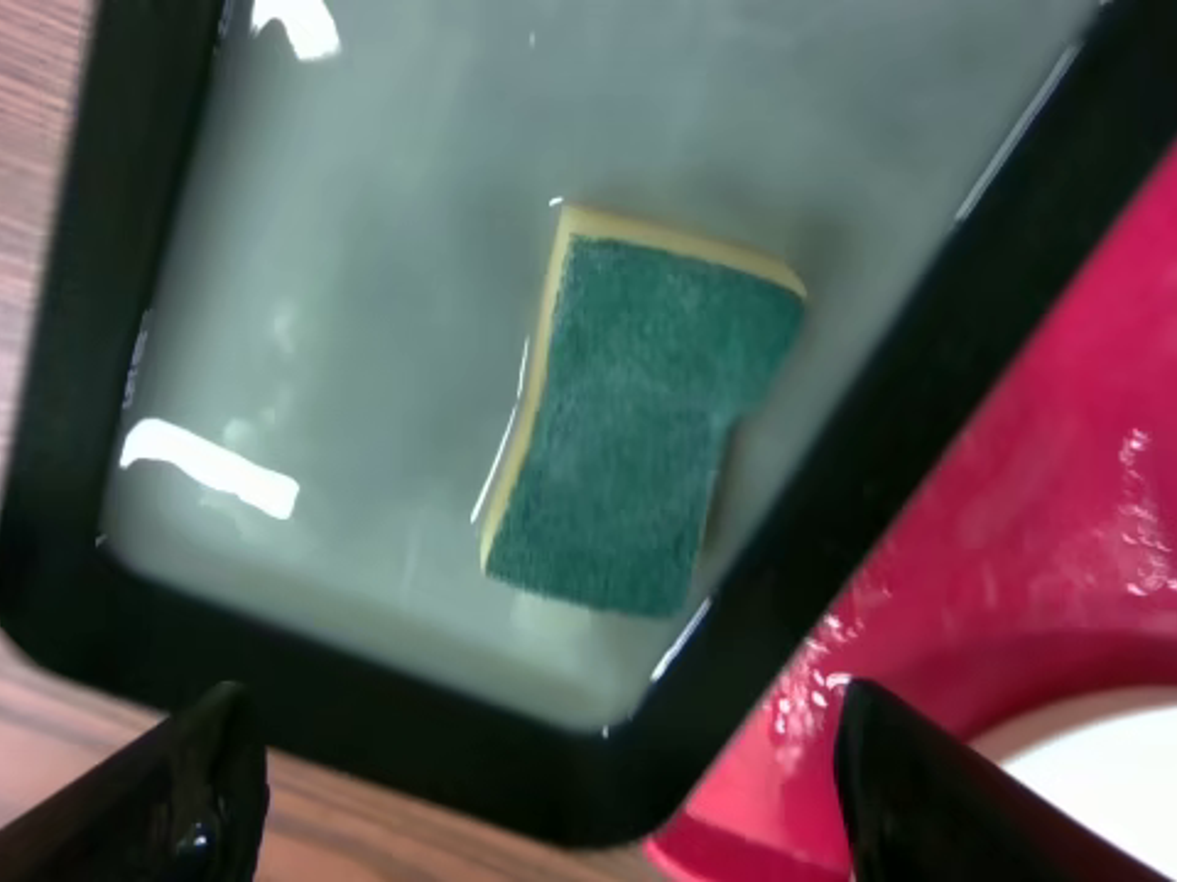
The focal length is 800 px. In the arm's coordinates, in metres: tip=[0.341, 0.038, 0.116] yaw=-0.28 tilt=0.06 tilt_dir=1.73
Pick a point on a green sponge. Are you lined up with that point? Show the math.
Green sponge: at (638, 420)
Where the gripper would land: (557, 425)
Offset right in the picture ≈ 0.019 m
Offset up in the picture ≈ 0.002 m
Picture right, in the arm's axes = (cos(yaw), sin(yaw)) = (cos(-0.28), sin(-0.28)) = (0.961, -0.276)
Picture up, in the arm's axes = (-sin(yaw), cos(yaw)) = (0.276, 0.961)
Move = offset right * picture right + offset up * picture up = 0.019 * (0.961, -0.276) + 0.002 * (0.276, 0.961) = (0.019, -0.003) m
Goal = tip + move = (0.341, 0.038) + (0.019, -0.003) = (0.360, 0.035) m
Length of the move = sqrt(0.019^2 + (-0.003)^2) = 0.019 m
Lined up (within 0.02 m)? 0.019 < 0.02, so yes
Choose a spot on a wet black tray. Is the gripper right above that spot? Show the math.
Wet black tray: at (87, 442)
Where the gripper would land: (557, 425)
Offset right in the picture ≈ -0.119 m
Offset up in the picture ≈ -0.011 m
Picture right, in the arm's axes = (cos(yaw), sin(yaw)) = (cos(-0.28), sin(-0.28)) = (0.961, -0.276)
Picture up, in the arm's axes = (-sin(yaw), cos(yaw)) = (0.276, 0.961)
Move = offset right * picture right + offset up * picture up = -0.119 * (0.961, -0.276) + (-0.011) * (0.276, 0.961) = (-0.117, 0.022) m
Goal = tip + move = (0.341, 0.038) + (-0.117, 0.022) = (0.224, 0.060) m
Length of the move = sqrt((-0.117)^2 + 0.022^2) = 0.119 m
Lined up (within 0.02 m)? 0.119 >= 0.02, so no
